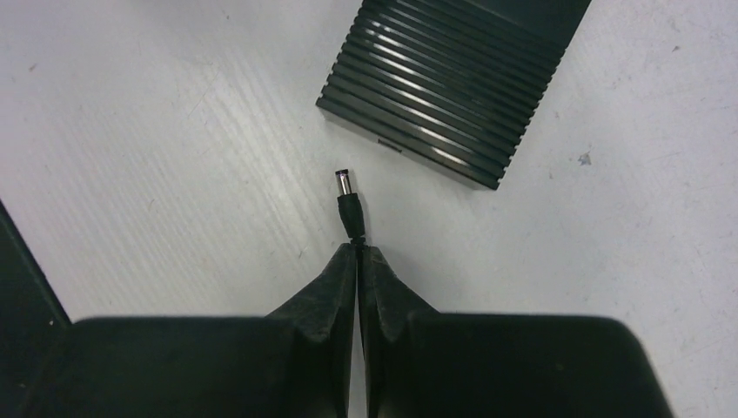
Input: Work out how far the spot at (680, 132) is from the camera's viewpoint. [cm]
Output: I'd say 14.2 centimetres.
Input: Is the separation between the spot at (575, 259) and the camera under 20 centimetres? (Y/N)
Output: Y.
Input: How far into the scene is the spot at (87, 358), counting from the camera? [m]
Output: 0.031 metres.
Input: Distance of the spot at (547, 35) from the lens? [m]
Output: Roughly 0.117 metres from the viewpoint.
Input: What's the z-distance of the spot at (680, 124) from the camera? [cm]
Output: 14.2 centimetres or so.
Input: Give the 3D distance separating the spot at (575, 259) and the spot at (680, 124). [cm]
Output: Approximately 6.4 centimetres.
